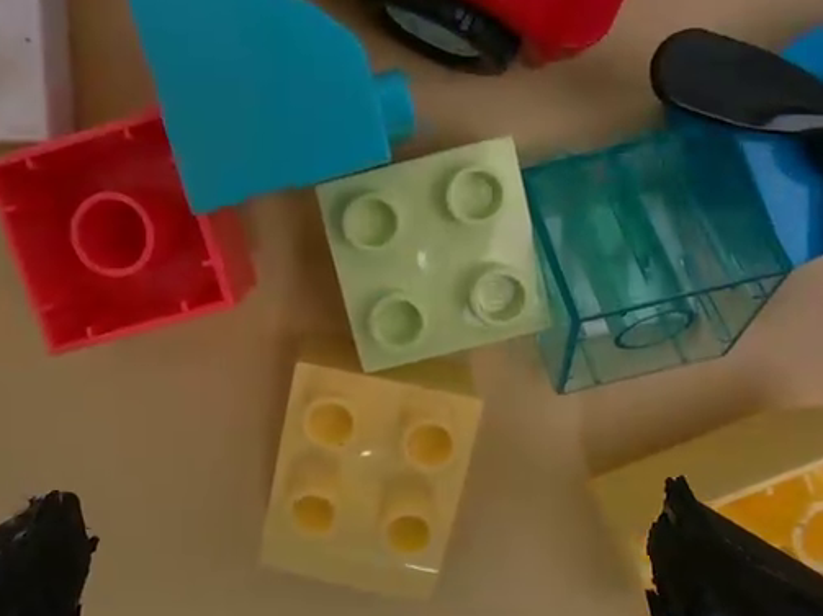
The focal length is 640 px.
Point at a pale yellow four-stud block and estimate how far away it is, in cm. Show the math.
Location: (372, 474)
Edge pixels: (278, 449), (463, 486)
Apparent span = sqrt((463 - 278)^2 + (486 - 449)^2) = 189 px
Actual span: about 3.2 cm
Distance = focal length * actual span / apparent span = 640 * 3.2 / 189 = 10.8 cm
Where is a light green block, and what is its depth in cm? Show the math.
Location: (434, 254)
Edge pixels: (337, 279), (532, 231)
Apparent span = sqrt((532 - 337)^2 + (279 - 231)^2) = 201 px
Actual span: about 3.2 cm
Distance = focal length * actual span / apparent span = 640 * 3.2 / 201 = 10.2 cm
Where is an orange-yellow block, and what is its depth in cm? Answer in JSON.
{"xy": [791, 497], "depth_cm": 10.5}
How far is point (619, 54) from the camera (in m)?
0.113
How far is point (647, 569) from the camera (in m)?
0.108
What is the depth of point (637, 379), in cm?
12.4
